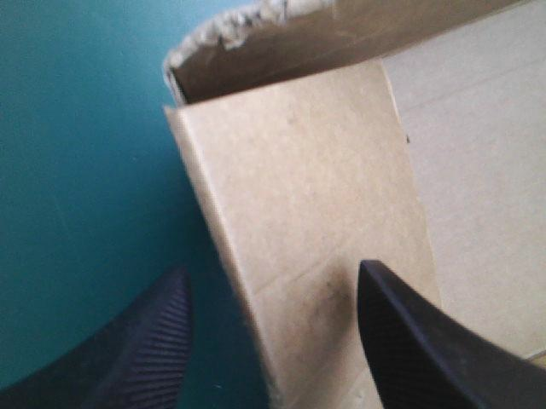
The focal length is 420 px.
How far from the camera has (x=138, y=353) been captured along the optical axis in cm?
7.7

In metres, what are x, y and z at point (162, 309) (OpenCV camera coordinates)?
(-0.023, 0.028, 0.092)

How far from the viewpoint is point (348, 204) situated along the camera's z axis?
13.9 centimetres

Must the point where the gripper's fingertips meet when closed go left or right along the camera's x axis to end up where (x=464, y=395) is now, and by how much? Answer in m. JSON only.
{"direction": "right", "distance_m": 0.025}

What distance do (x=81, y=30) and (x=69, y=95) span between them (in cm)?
2.9

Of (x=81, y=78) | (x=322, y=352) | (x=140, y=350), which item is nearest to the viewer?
(x=140, y=350)

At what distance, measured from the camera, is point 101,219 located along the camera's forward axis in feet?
0.639

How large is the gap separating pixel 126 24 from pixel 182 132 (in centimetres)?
12.9

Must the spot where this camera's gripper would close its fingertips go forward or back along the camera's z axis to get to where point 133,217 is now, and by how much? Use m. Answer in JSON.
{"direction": "forward", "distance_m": 0.077}

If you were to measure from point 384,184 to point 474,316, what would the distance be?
10.6 cm

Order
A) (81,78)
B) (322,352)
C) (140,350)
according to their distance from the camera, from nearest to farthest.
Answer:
(140,350) < (322,352) < (81,78)

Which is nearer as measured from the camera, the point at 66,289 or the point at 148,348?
the point at 148,348

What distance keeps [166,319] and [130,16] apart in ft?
0.478

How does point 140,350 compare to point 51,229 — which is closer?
point 140,350

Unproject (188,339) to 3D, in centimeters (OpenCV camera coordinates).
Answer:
(-2.2, 4.2, 11.3)

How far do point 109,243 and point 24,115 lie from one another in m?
0.067

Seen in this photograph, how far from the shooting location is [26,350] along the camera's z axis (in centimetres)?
19.5

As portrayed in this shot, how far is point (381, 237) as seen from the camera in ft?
0.519

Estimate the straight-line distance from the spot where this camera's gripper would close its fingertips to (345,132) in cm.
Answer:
6.1

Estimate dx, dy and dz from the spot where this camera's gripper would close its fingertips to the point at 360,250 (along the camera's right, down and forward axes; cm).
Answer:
(2.9, -0.9, 2.1)

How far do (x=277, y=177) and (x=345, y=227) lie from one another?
38mm

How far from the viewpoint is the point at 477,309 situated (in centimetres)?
22.1

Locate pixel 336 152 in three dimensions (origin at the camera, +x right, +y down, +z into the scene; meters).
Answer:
(0.022, -0.010, 0.138)

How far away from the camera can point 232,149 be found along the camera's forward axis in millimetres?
95

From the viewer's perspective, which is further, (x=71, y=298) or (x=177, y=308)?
(x=71, y=298)

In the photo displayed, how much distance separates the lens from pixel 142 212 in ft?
0.647

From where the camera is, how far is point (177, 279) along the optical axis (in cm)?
10.6
